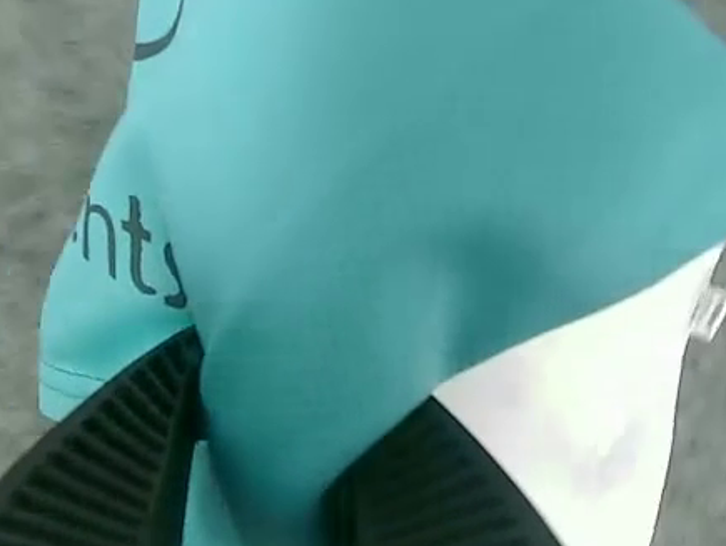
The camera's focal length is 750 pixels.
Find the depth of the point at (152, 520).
0.088 m.

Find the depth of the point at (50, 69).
0.267 m.

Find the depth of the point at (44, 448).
0.094 m.

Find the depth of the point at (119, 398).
0.105 m.

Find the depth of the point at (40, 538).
0.082 m.

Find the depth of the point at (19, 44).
0.265 m.

